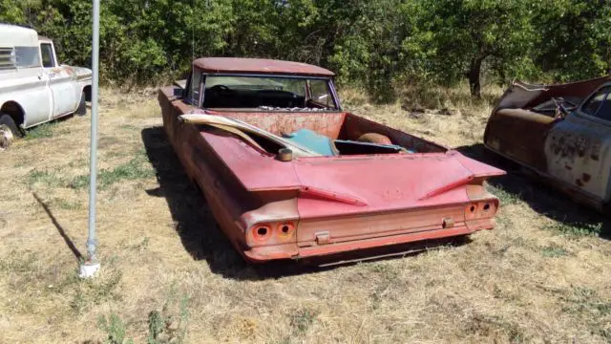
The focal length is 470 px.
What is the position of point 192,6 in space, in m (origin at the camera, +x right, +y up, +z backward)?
(-2.80, 4.09, -11.73)

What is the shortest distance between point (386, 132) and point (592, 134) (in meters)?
2.20

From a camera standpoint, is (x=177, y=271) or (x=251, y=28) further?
(x=251, y=28)

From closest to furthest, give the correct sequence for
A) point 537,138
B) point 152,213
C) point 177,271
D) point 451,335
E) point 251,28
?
point 451,335
point 177,271
point 152,213
point 537,138
point 251,28

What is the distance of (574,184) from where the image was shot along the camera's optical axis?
5.00 m

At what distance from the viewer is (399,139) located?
4352 mm

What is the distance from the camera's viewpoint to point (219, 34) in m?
12.0

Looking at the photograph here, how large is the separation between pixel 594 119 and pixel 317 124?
2976 mm

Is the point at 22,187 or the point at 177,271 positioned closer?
the point at 177,271

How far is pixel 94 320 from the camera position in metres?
2.79

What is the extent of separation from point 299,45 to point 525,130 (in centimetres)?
765

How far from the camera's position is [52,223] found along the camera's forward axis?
4168 mm

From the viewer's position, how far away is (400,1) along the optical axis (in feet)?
41.1

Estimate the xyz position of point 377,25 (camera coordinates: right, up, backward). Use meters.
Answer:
(1.78, 3.63, -11.74)

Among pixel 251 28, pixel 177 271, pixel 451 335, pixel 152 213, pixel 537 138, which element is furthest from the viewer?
pixel 251 28

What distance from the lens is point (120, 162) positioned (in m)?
6.14

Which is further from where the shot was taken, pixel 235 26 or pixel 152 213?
pixel 235 26

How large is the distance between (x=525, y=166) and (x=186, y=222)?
4102 mm

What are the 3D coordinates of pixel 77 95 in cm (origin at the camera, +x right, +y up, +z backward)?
(-425, 143, -886)

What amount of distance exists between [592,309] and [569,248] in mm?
1078

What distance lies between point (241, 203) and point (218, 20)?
962 cm

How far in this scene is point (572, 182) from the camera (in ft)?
16.5

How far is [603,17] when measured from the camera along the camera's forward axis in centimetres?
1020
